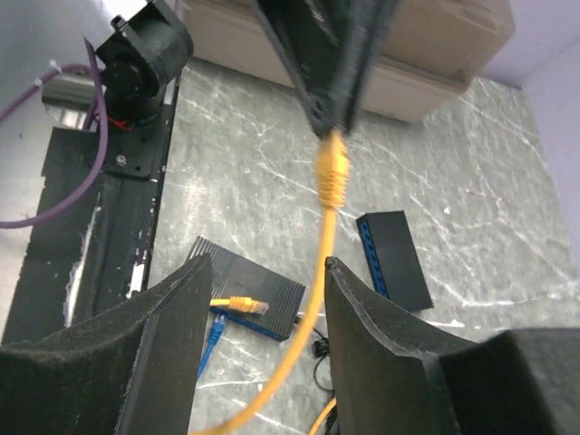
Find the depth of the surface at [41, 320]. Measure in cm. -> It's roughly 37.5 cm from the lens.
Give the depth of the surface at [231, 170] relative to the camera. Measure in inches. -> Depth: 20.4 in.
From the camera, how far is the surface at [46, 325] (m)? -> I'd estimate 0.375 m.
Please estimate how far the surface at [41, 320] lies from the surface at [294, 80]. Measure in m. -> 0.352 m or so.
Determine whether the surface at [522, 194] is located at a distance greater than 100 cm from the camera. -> No.
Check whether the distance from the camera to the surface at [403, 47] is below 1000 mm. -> Yes.
